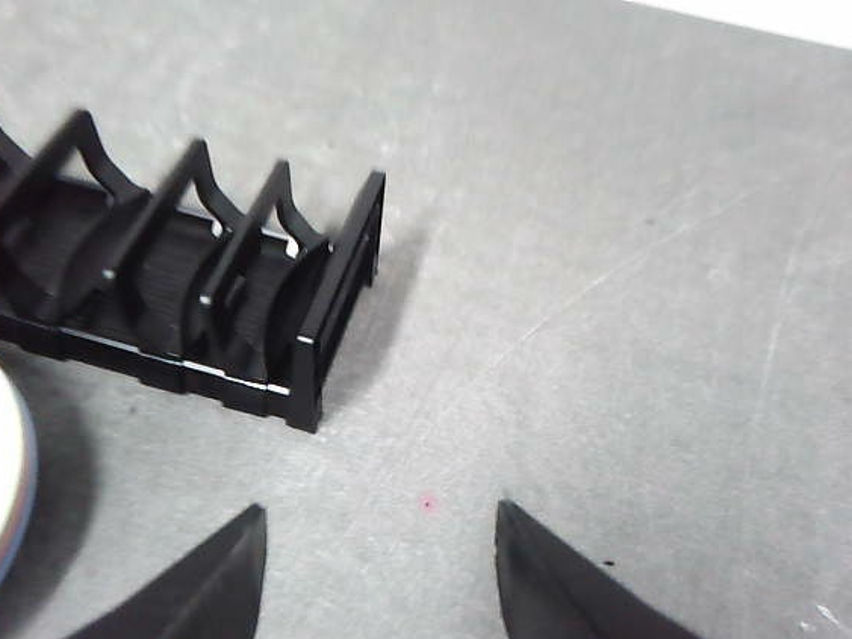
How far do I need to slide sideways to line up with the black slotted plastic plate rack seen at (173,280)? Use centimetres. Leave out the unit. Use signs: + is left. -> 12.0
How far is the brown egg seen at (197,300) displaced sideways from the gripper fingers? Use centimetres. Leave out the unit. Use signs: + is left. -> brown egg not visible
